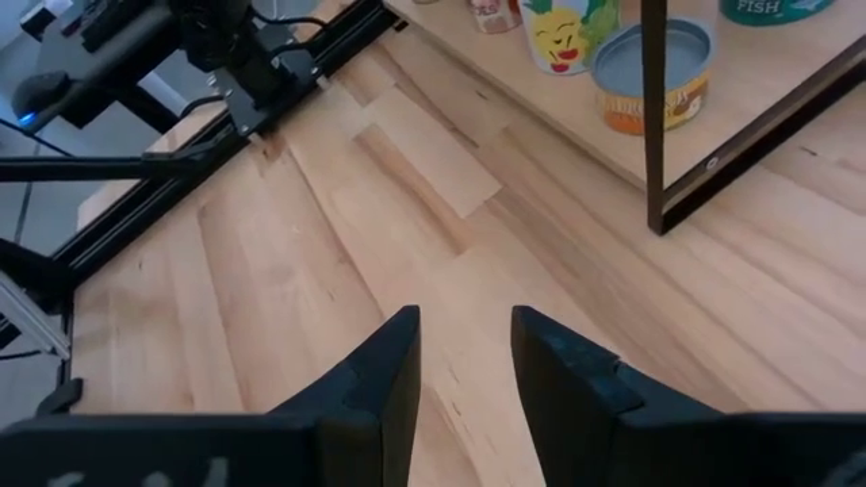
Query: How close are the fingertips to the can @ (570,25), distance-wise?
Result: Approx. 24.9 centimeters.
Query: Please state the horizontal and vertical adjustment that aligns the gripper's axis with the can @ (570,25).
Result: Right 8.0 centimeters / up 9.0 centimeters.
